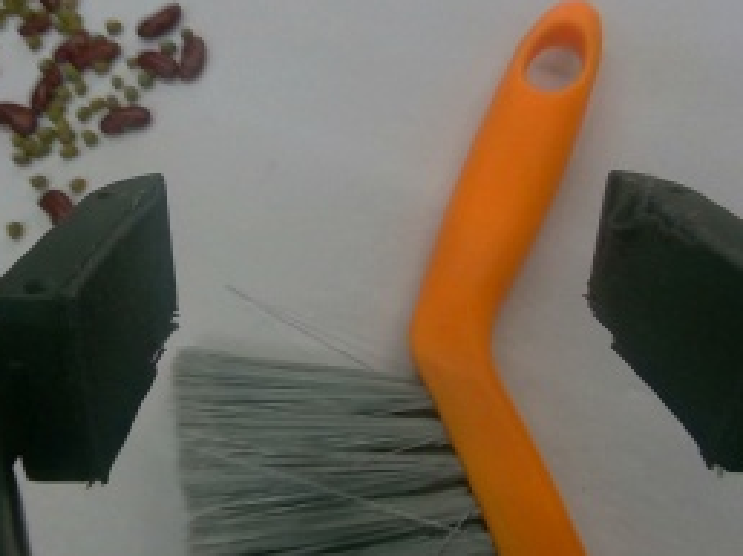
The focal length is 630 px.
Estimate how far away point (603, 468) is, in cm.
14.1
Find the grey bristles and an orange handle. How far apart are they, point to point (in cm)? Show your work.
Grey bristles: pixel (321, 465), depth ≈ 14.9 cm
Orange handle: pixel (499, 231), depth ≈ 15.4 cm
Difference in the image plane ≈ 7.1 cm
Depth difference = 15.4 − 14.9 = 0.5 cm
Total distance = √(difference in the image plane² + depth difference²) = √(7.1² + 0.5²) = 7.1 cm
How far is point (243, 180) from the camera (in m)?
0.19
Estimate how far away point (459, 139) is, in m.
0.18
